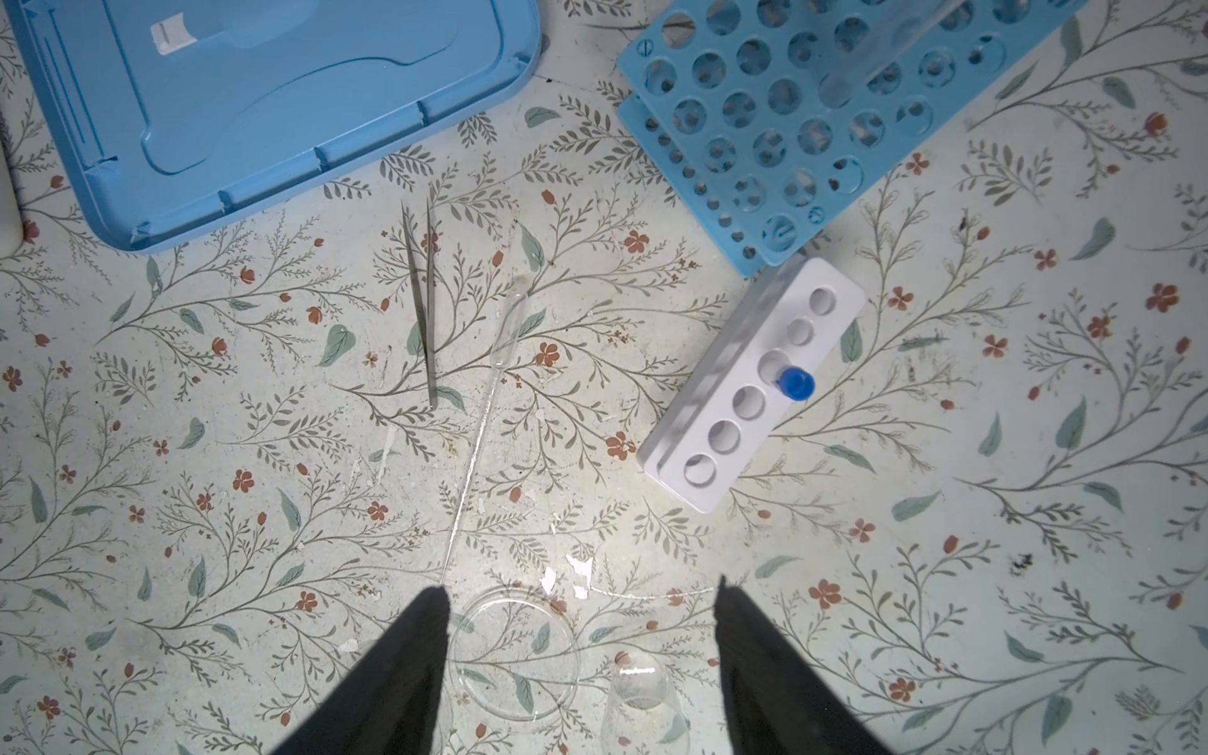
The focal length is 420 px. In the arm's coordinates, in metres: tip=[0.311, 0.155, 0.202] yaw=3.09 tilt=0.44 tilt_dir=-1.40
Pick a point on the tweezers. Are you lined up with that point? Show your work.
Tweezers: at (421, 314)
Going straight down, the gripper lands at: (607, 435)
Error right in the picture ~ -0.126 m
Error up in the picture ~ 0.078 m
Picture right, in the arm's axes = (cos(yaw), sin(yaw)) = (cos(3.09), sin(3.09)) = (-0.999, 0.052)
Picture up, in the arm's axes = (-sin(yaw), cos(yaw)) = (-0.052, -0.999)
Move = error right * picture right + error up * picture up = -0.126 * (-0.999, 0.052) + 0.078 * (-0.052, -0.999) = (0.122, -0.084) m
Target = tip + move = (0.311, 0.155) + (0.122, -0.084) = (0.433, 0.071) m
Distance to move = sqrt(0.122**2 + (-0.084)**2) = 0.148 m
Lined up (within 0.02 m)? 0.148 >= 0.02, so no
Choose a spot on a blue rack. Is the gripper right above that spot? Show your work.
Blue rack: at (816, 118)
Going straight down, the gripper lands at: (607, 435)
Error right in the picture ~ 0.106 m
Error up in the picture ~ 0.160 m
Picture right, in the arm's axes = (cos(yaw), sin(yaw)) = (cos(3.09), sin(3.09)) = (-0.999, 0.052)
Picture up, in the arm's axes = (-sin(yaw), cos(yaw)) = (-0.052, -0.999)
Move = error right * picture right + error up * picture up = 0.106 * (-0.999, 0.052) + 0.160 * (-0.052, -0.999) = (-0.114, -0.154) m
Target = tip + move = (0.311, 0.155) + (-0.114, -0.154) = (0.197, 0.001) m
Distance to move = sqrt((-0.114)**2 + (-0.154)**2) = 0.192 m
Lined up (within 0.02 m)? 0.192 >= 0.02, so no
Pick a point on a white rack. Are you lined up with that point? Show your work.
White rack: at (751, 385)
Going straight down, the gripper lands at: (607, 435)
Error right in the picture ~ 0.079 m
Error up in the picture ~ 0.035 m
Picture right, in the arm's axes = (cos(yaw), sin(yaw)) = (cos(3.09), sin(3.09)) = (-0.999, 0.052)
Picture up, in the arm's axes = (-sin(yaw), cos(yaw)) = (-0.052, -0.999)
Move = error right * picture right + error up * picture up = 0.079 * (-0.999, 0.052) + 0.035 * (-0.052, -0.999) = (-0.081, -0.031) m
Target = tip + move = (0.311, 0.155) + (-0.081, -0.031) = (0.230, 0.124) m
Distance to move = sqrt((-0.081)**2 + (-0.031)**2) = 0.087 m
Lined up (within 0.02 m)? 0.087 >= 0.02, so no
